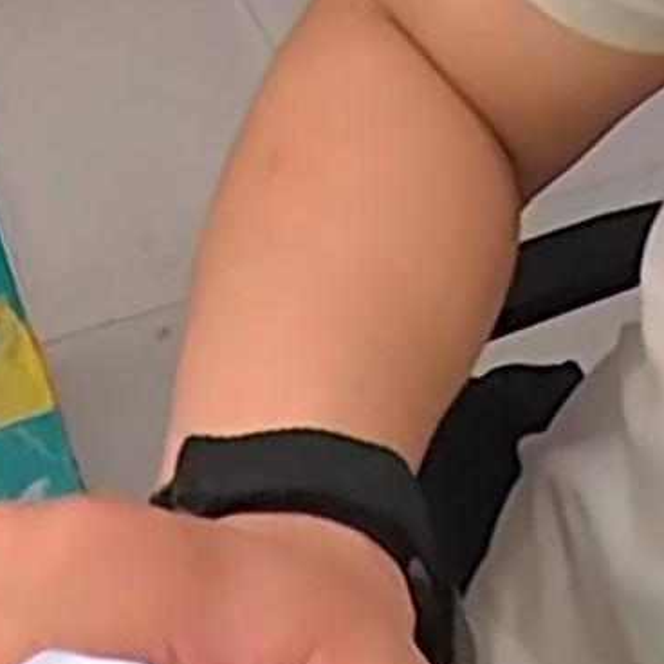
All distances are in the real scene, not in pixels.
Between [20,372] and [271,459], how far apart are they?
0.218 meters

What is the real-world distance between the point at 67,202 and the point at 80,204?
12 mm

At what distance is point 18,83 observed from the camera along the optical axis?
1.365 meters

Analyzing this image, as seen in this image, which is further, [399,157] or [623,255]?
[623,255]

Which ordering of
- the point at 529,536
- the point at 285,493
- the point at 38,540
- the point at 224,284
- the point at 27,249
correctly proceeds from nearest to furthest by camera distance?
the point at 38,540, the point at 285,493, the point at 224,284, the point at 529,536, the point at 27,249

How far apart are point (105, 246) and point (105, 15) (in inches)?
12.23

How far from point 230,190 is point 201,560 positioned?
0.200 metres

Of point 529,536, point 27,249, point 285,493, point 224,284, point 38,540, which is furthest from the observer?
point 27,249

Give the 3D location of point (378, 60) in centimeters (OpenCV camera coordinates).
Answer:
(1.3, -7.5, 39.0)

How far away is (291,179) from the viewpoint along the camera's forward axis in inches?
14.66

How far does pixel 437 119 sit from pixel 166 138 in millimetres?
1067

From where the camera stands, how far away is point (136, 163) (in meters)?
1.377

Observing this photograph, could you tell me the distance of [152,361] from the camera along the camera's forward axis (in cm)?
129.7

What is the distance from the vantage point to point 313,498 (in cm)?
27.8

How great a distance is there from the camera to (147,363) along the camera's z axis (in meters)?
1.296

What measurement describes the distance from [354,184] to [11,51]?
3.595 ft

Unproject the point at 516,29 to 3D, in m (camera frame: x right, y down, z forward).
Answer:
(0.050, -0.082, 0.386)

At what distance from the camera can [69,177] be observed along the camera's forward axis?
52.12 inches

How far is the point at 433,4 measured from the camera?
0.391m

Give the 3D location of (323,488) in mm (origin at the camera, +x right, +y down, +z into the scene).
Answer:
(-2, 31, 281)

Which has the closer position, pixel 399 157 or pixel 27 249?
pixel 399 157

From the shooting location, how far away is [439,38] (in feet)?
1.281

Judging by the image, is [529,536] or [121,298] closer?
[529,536]
